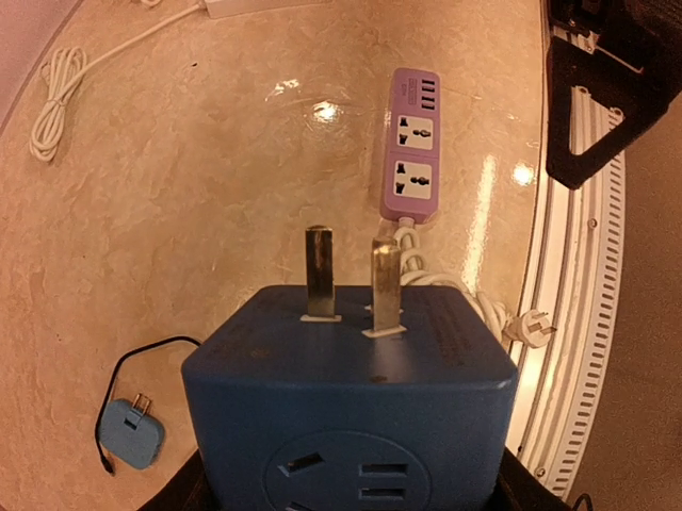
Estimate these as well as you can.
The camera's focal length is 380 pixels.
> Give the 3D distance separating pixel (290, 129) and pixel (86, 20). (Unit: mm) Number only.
410
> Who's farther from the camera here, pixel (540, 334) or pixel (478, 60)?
pixel (478, 60)
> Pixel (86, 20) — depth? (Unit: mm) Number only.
402
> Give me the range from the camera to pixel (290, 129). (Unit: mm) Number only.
368
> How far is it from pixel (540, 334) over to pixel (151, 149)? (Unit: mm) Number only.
429
